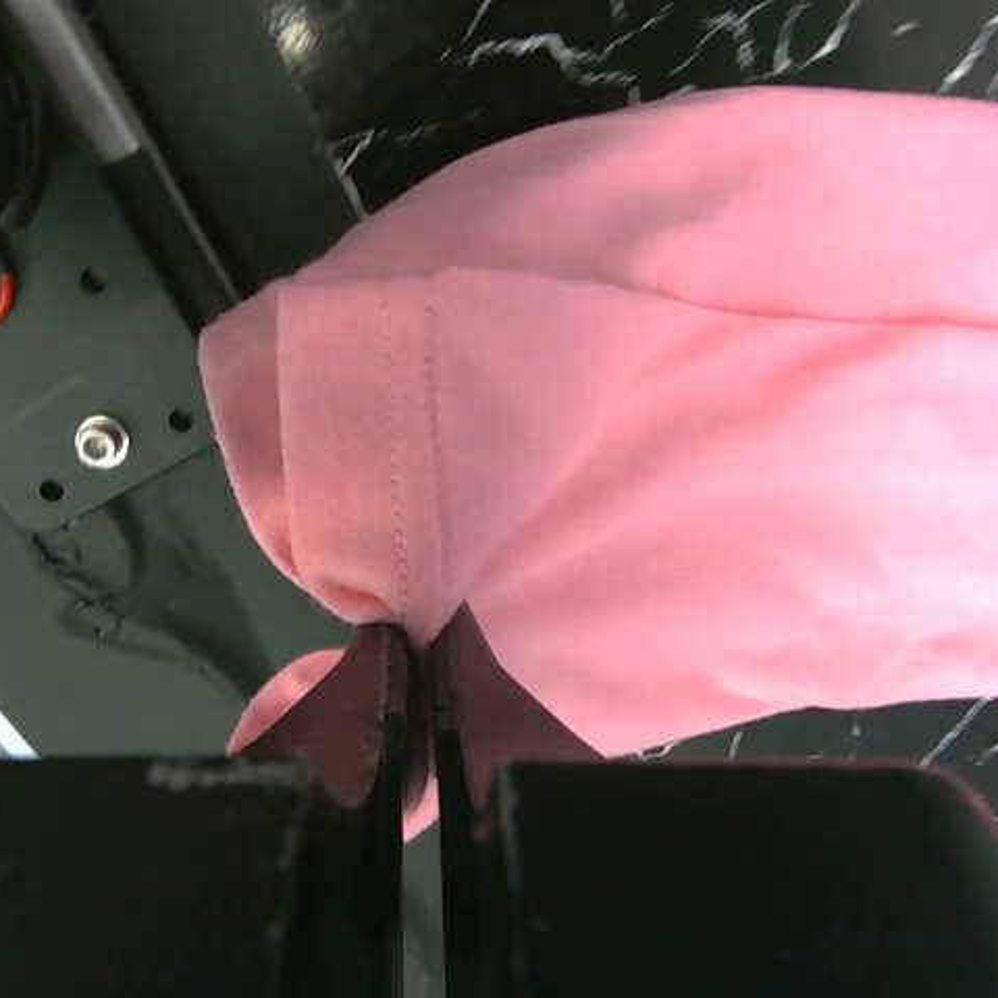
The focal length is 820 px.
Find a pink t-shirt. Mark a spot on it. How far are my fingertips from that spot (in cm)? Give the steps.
Where the fingertips would meet: pixel (422, 614), depth ≈ 14.9 cm
Pink t-shirt: pixel (699, 385), depth ≈ 20.5 cm
Forward = object depth - fingertip depth = 20.5 - 14.9 = 5.6 cm
Right of the fingertips ≈ 6.9 cm
Down from the fingertips ≈ -5.0 cm
Straight-line distance = √(forward² + right² + down²) = √(5.6² + 6.9² + (-5.0)²) = 10.2 cm
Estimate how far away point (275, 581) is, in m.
0.238
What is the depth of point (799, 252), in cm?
20.5
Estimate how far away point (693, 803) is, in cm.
3.3
